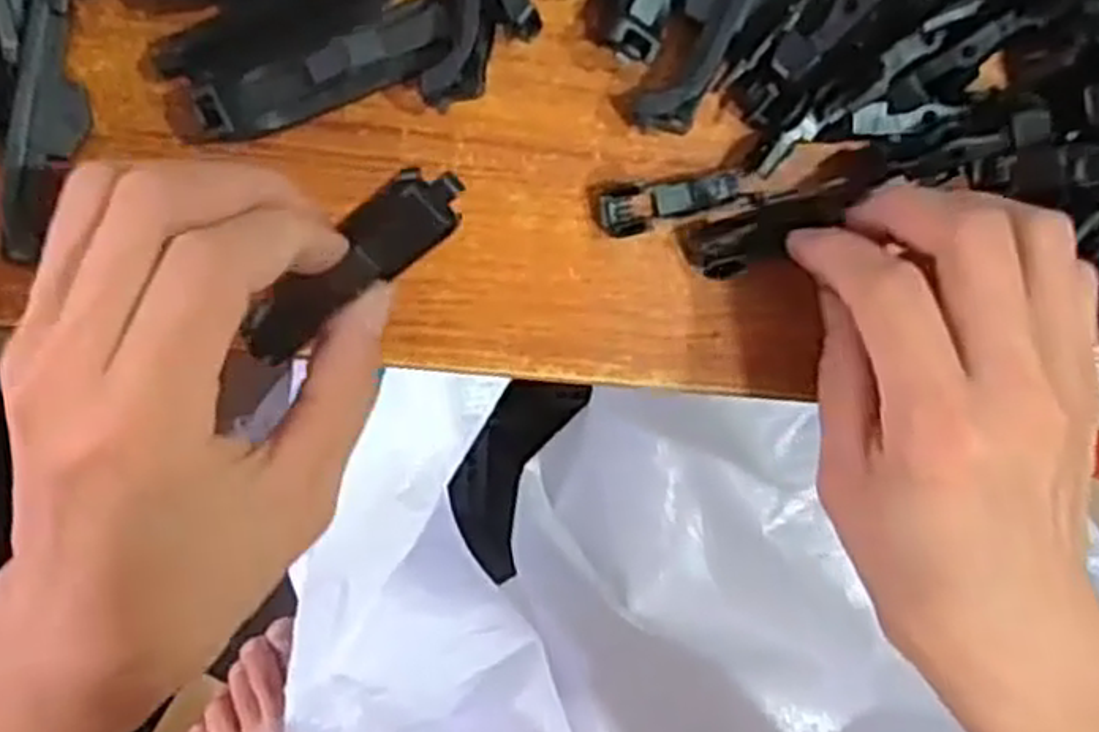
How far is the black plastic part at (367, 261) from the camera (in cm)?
24.8
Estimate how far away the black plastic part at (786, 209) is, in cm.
29.6
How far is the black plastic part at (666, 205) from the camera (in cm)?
29.4
